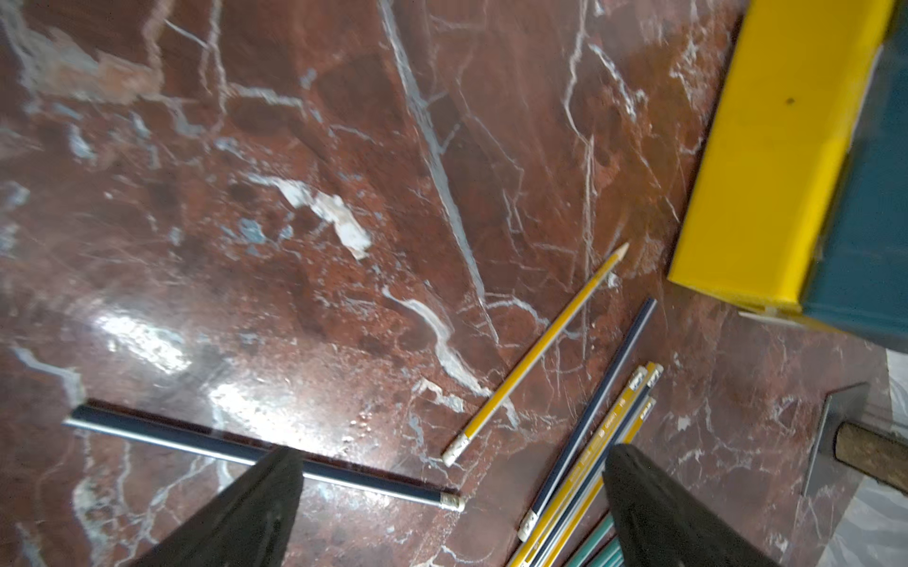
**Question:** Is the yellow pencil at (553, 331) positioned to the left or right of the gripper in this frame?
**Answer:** Right.

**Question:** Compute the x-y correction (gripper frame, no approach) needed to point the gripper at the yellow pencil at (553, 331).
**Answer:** Right 6.5 centimetres / down 3.1 centimetres.

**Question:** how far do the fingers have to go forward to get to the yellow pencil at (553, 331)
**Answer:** 10.8 centimetres.

